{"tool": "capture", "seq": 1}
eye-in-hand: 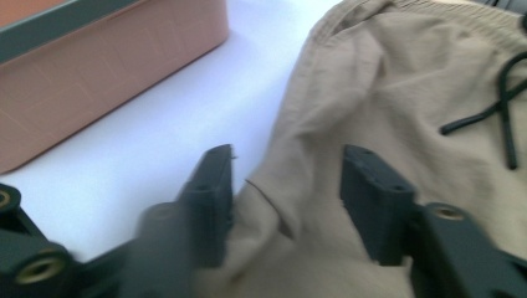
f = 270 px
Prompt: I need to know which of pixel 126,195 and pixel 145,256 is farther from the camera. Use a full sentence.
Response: Comparing pixel 145,256 and pixel 126,195, the more distant object is pixel 126,195.

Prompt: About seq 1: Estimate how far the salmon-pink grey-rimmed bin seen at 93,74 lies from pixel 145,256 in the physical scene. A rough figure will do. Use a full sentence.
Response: As the crow flies, pixel 145,256 to the salmon-pink grey-rimmed bin seen at 93,74 is 0.20m.

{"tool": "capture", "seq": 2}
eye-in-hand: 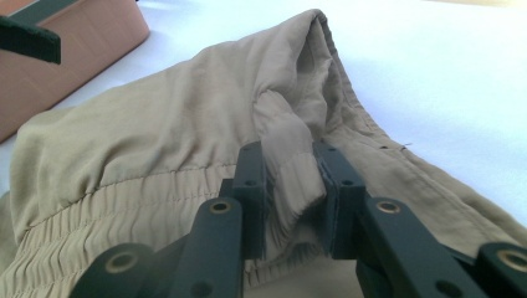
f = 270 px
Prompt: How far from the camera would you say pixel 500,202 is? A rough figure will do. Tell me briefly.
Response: Pixel 500,202 has a depth from the camera of 0.14m.

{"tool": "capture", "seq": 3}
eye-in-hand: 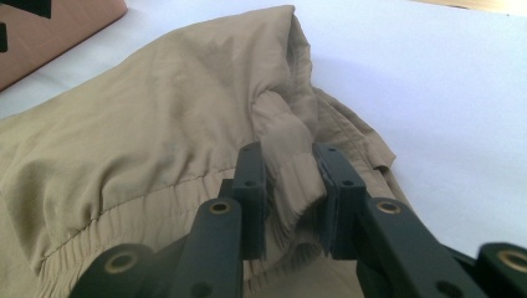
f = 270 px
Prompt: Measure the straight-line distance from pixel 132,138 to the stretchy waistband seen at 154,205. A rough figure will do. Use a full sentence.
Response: Measured point to point, pixel 132,138 and the stretchy waistband seen at 154,205 are 0.06m apart.

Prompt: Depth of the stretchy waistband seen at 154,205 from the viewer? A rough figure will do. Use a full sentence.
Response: The estimated depth of the stretchy waistband seen at 154,205 from the camera is 0.13m.

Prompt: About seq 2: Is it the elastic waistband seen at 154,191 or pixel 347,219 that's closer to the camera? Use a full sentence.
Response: Between the elastic waistband seen at 154,191 and pixel 347,219, the one more in the foreground is pixel 347,219.

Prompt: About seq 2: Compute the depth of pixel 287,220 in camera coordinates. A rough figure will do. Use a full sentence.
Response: Relative to the camera, pixel 287,220 sits at a depth of 0.09m.

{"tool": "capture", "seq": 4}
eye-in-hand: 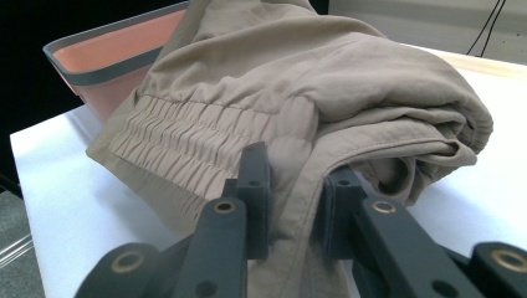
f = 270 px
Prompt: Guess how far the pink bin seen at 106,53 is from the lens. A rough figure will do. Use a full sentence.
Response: The z-distance from the camera to the pink bin seen at 106,53 is 0.44m.

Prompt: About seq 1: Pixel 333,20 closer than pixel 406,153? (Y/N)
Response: N

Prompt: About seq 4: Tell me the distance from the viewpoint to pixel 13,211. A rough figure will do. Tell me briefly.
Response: Pixel 13,211 sits 1.22m from the camera.

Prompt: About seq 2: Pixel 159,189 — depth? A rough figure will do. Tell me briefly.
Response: The distance between the lens and pixel 159,189 is 0.14m.

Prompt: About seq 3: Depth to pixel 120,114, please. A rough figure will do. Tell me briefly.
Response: The camera is separated from pixel 120,114 by 0.19m.

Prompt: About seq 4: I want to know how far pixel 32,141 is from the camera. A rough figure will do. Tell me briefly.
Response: The estimated depth of pixel 32,141 from the camera is 0.37m.

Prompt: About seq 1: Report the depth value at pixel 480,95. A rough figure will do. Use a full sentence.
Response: From the look of it, pixel 480,95 is 0.19m from the camera.

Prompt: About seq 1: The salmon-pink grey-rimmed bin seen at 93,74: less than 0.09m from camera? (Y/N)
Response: N

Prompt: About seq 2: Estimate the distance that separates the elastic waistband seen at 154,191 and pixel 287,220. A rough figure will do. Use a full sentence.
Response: A string stretched from the elastic waistband seen at 154,191 to pixel 287,220 would measure 0.08m.

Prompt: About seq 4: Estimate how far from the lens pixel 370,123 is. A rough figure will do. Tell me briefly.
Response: The depth of pixel 370,123 is 0.10m.

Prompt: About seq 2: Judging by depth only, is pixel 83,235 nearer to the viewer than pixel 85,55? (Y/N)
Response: Y

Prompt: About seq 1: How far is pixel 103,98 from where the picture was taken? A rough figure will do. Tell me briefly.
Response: Looking through the camera, pixel 103,98 is about 0.22m away.

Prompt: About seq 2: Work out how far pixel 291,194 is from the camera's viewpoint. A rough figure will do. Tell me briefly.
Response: The range from the camera to pixel 291,194 is 0.09m.

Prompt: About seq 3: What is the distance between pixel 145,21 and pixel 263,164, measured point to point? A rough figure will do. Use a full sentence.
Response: A straight line from pixel 145,21 to pixel 263,164 would be 0.38m long.

